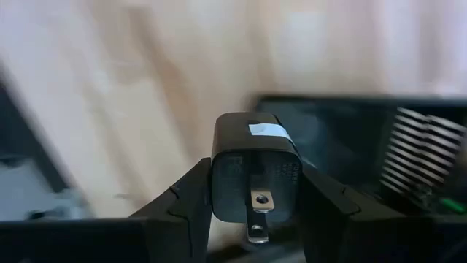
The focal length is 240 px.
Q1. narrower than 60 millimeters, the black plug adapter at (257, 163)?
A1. Yes.

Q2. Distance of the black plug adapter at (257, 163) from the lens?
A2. 87 millimeters.

